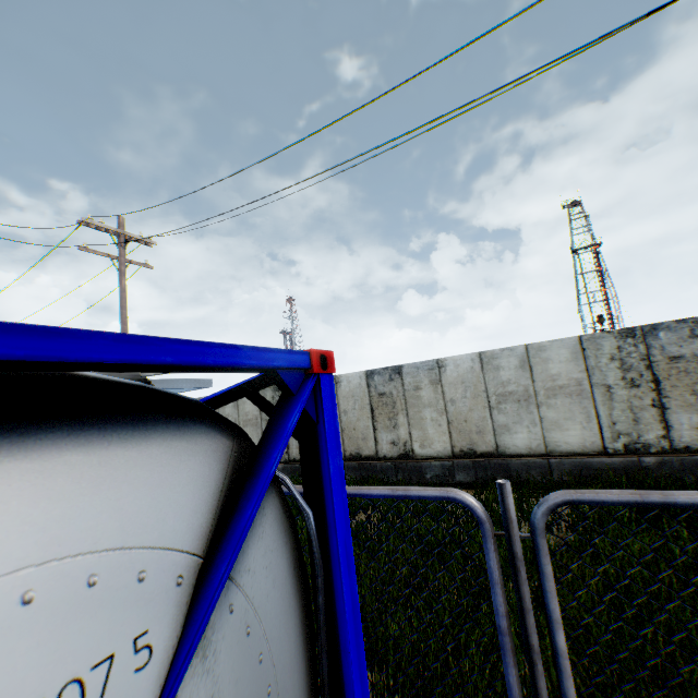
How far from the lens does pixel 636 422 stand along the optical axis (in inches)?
321

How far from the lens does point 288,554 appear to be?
5.70ft

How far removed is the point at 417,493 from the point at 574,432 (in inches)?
341

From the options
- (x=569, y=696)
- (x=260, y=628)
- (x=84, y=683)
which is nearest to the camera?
(x=84, y=683)

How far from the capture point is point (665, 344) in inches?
315

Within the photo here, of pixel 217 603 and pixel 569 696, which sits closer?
pixel 217 603

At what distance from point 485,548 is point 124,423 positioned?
69.8 inches

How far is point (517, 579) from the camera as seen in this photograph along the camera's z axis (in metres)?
1.72

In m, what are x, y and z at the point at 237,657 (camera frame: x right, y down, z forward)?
(-0.40, 1.11, 1.26)

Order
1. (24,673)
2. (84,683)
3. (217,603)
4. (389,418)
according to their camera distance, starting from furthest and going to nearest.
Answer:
1. (389,418)
2. (217,603)
3. (84,683)
4. (24,673)

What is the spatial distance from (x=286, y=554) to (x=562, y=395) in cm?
924

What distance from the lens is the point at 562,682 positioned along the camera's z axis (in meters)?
1.60

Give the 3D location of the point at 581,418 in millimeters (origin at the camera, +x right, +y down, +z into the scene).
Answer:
(5796, 1724, 8688)

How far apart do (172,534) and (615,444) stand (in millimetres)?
10111

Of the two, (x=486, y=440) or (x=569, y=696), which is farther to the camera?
(x=486, y=440)

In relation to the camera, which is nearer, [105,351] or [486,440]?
[105,351]

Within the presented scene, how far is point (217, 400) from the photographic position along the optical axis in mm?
2156

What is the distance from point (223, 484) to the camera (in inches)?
57.1

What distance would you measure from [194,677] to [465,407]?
32.2ft

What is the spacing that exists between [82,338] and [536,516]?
199 cm

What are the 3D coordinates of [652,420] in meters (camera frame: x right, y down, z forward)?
(6.98, 1.64, 8.02)

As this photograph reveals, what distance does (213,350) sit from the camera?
133cm

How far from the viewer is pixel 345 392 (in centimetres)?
1208
